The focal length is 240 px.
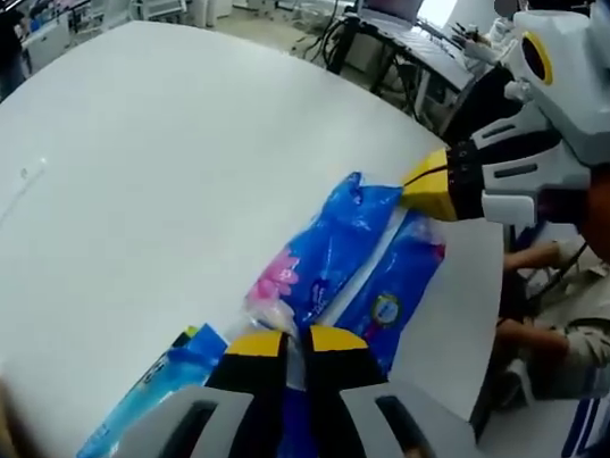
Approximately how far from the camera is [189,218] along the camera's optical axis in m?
0.18

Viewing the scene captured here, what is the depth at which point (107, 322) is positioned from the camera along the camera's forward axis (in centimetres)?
12.3

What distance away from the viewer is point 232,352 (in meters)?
0.08

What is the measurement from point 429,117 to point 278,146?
7.062ft

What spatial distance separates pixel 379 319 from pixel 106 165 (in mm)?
278

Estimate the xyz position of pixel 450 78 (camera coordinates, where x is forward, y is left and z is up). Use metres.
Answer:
(0.300, -0.258, 0.258)

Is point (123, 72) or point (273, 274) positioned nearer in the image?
point (273, 274)

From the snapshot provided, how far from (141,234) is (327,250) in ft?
0.49

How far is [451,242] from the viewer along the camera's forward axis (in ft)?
0.80

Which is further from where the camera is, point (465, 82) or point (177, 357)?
point (465, 82)

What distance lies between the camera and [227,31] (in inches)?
83.54

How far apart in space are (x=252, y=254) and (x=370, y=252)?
0.09 meters

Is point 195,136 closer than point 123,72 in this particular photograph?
Yes

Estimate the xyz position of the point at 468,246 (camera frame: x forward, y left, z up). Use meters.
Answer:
(0.250, -0.205, -0.023)

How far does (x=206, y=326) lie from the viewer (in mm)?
116

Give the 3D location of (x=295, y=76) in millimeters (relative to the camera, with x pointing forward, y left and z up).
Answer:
(330, 13, 244)

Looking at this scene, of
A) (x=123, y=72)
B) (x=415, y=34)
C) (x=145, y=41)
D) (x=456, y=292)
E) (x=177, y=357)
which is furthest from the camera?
(x=415, y=34)

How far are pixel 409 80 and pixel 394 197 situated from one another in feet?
6.29

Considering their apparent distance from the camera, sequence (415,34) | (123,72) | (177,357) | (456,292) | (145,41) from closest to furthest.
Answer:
(177,357), (456,292), (123,72), (145,41), (415,34)

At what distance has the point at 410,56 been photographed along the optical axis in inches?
12.46

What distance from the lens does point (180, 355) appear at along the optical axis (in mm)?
104

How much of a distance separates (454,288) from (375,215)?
154 millimetres

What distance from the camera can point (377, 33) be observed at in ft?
1.06
